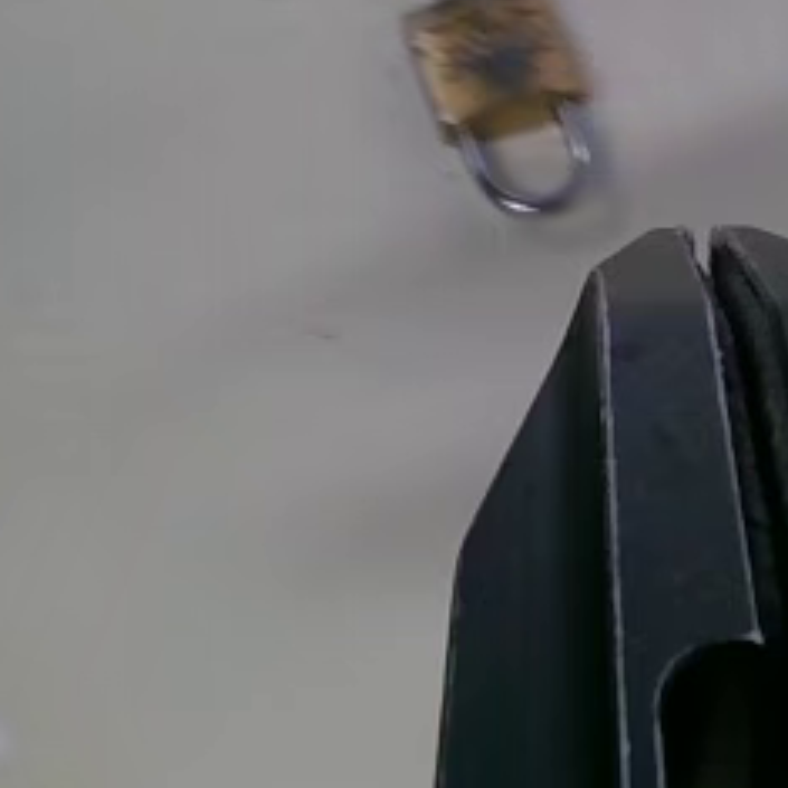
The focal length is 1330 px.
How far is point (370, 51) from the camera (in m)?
0.223
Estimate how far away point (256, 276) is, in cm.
20.3
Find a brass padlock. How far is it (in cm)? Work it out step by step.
Position in the image: (494, 51)
Opposite edges: (431, 100), (567, 43)
Apparent size = √((567 − 431)² + (100 − 43)²) = 147 px
True size ≈ 2.5 cm
Distance from the camera = focal length × true size / apparent size = 1330 × 2.5 / 147 = 22.6 cm
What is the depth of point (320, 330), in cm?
19.8
